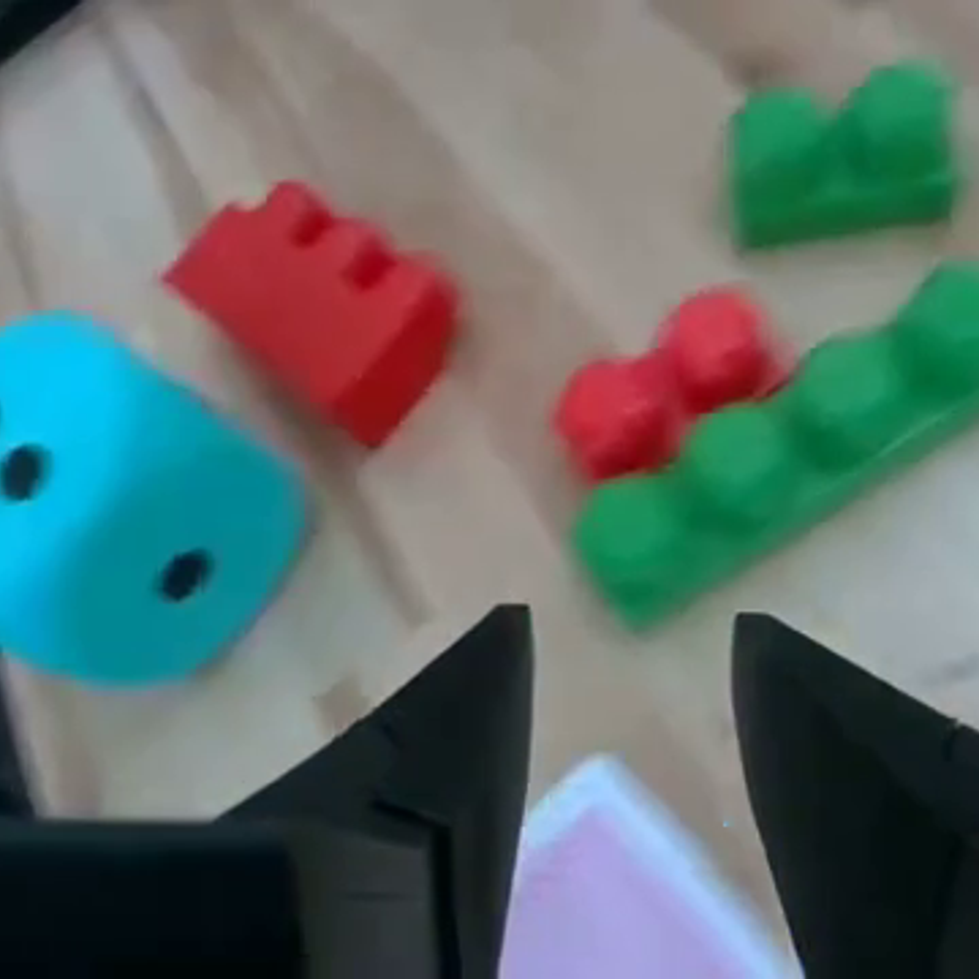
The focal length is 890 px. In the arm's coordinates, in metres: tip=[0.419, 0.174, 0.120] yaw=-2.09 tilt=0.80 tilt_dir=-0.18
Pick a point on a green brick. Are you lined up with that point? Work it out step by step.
Green brick: at (787, 452)
Spot straight below the gripper: (758, 748)
Gap right in the picture ≈ 0.016 m
Gap up in the picture ≈ 0.065 m
Picture right, in the arm's axes = (cos(yaw), sin(yaw)) = (cos(-2.09), sin(-2.09)) = (-0.496, -0.868)
Picture up, in the arm's axes = (-sin(yaw), cos(yaw)) = (0.868, -0.496)
Move = gap right × picture right + gap up × picture up = 0.016 × (-0.496, -0.868) + 0.065 × (0.868, -0.496) = (0.048, -0.046) m
Goal = tip + move = (0.419, 0.174) + (0.048, -0.046) = (0.467, 0.128) m
Length of the move = √(0.048² + (-0.046)²) = 0.066 m
Lined up (within 0.02 m)? 0.066 ≥ 0.02, so no
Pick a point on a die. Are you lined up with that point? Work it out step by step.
Die: at (93, 520)
Spot straight below the gripper: (758, 748)
Gap right in the picture ≈ -0.143 m
Gap up in the picture ≈ 0.049 m
Picture right, in the arm's axes = (cos(yaw), sin(yaw)) = (cos(-2.09), sin(-2.09)) = (-0.496, -0.868)
Picture up, in the arm's axes = (-sin(yaw), cos(yaw)) = (0.868, -0.496)
Move = gap right × picture right + gap up × picture up = -0.143 × (-0.496, -0.868) + 0.049 × (0.868, -0.496) = (0.113, 0.100) m
Goal = tip + move = (0.419, 0.174) + (0.113, 0.100) = (0.532, 0.274) m
Length of the move = √(0.113² + 0.100²) = 0.151 m
Lined up (within 0.02 m)? 0.151 ≥ 0.02, so no
